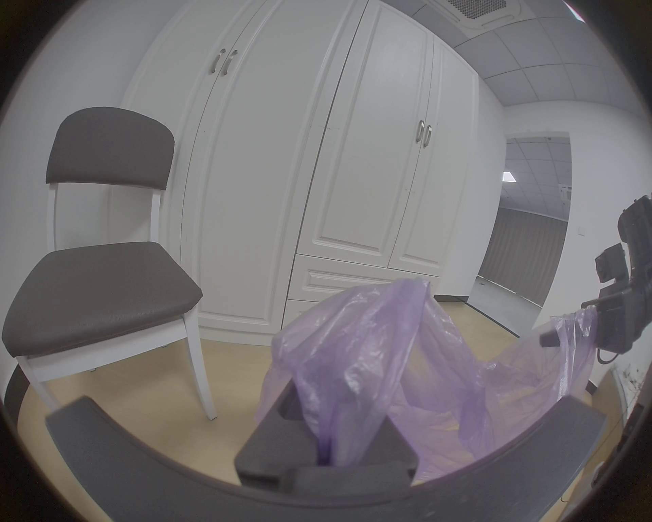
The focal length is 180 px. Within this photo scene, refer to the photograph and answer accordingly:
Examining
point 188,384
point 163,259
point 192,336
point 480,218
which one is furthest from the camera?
point 480,218

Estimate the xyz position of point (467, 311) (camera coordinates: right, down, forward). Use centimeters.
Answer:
(170.1, 59.0, 170.6)

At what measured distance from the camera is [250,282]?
601 millimetres

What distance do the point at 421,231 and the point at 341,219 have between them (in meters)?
0.39

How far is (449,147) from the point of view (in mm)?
627

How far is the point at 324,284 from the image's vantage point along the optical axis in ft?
2.23

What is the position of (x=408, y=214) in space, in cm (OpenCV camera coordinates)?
(35.1, -19.8, 68.4)

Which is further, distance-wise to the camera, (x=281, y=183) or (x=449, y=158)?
(x=449, y=158)

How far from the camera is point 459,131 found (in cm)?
60.9

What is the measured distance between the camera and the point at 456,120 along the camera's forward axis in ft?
1.92

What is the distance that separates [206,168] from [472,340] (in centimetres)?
192.9

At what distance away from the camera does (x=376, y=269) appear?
0.72 m

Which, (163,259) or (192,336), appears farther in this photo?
(163,259)

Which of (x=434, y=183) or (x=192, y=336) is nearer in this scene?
(x=192, y=336)

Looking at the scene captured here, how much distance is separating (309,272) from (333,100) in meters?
0.62

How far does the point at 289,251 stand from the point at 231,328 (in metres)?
0.40

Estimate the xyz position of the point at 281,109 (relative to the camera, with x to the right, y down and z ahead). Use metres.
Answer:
(-0.137, -0.480, 0.438)

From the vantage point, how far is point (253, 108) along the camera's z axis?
416 mm

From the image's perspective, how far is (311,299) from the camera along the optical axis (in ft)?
2.25

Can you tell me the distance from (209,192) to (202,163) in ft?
0.31

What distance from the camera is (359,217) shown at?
0.63 m

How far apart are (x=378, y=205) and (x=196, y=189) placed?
0.63 meters

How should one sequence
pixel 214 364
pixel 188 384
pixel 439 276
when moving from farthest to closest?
pixel 439 276 > pixel 214 364 > pixel 188 384
